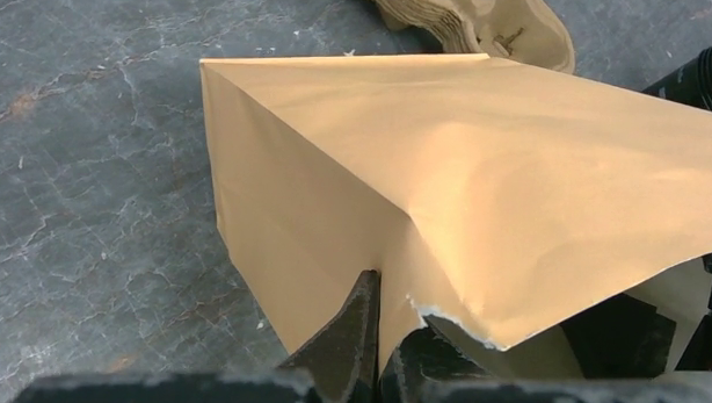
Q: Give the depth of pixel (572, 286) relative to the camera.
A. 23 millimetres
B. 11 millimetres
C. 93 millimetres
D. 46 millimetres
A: C
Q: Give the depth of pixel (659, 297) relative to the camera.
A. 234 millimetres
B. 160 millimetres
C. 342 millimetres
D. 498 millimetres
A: A
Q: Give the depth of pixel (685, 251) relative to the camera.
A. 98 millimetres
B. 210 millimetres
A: A
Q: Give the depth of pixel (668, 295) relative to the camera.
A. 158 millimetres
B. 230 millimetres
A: B
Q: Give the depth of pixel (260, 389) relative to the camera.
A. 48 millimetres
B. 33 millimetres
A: B
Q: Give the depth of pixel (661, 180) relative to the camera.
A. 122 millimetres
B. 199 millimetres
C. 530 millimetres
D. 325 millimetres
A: A
